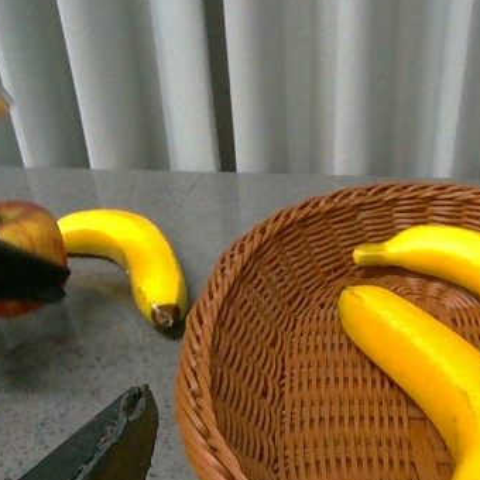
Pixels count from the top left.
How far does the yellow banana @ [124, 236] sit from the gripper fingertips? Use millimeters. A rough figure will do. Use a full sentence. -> The gap between the jaw tips and the yellow banana @ [124, 236] is about 368 millimetres.
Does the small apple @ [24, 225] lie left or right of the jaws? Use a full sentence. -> In this image, the small apple @ [24, 225] sits on the gripper's left.
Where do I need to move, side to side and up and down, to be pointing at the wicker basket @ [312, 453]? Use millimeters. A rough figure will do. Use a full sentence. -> To aim the arm at the wicker basket @ [312, 453], jog it 12 millimetres left and 139 millimetres down.
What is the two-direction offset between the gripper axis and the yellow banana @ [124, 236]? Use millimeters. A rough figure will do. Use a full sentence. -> Aligning the claw with the yellow banana @ [124, 236] in the gripper's own frame takes 159 millimetres left and 123 millimetres down.
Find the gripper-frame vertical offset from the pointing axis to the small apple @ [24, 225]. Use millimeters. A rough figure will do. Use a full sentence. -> The up/down offset of the small apple @ [24, 225] from the tool axis, in the gripper's own frame, is 77 millimetres down.
